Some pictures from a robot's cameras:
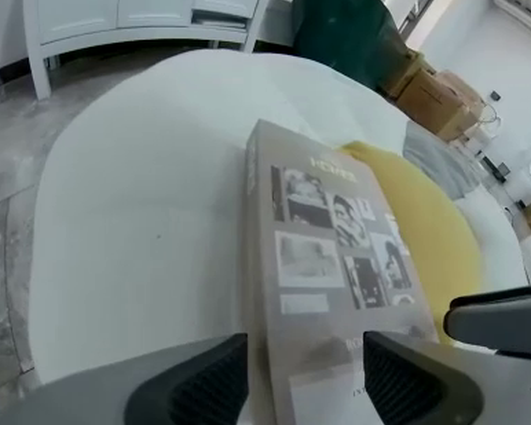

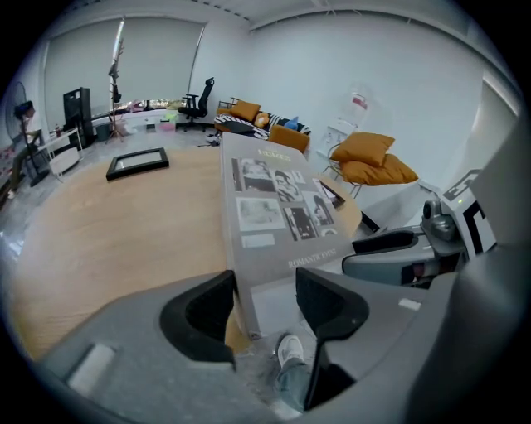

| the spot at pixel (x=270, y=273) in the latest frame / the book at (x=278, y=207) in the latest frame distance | 6.3 cm. |
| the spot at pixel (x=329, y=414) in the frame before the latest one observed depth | 7.8 cm. |
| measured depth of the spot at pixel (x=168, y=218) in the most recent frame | 17.5 cm. |
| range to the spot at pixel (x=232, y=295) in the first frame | 14.9 cm. |
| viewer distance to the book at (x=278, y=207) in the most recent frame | 12.7 cm. |
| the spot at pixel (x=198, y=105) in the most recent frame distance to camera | 198.1 cm. |
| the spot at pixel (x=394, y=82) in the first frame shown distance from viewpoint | 161.3 cm. |
